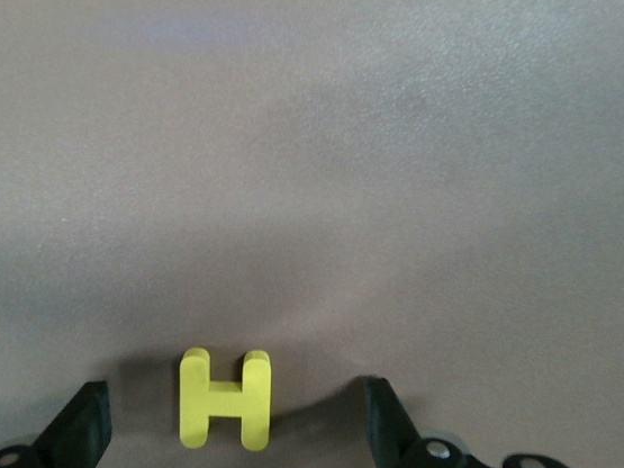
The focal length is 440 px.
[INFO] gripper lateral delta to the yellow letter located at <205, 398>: 0.9 cm to the left.
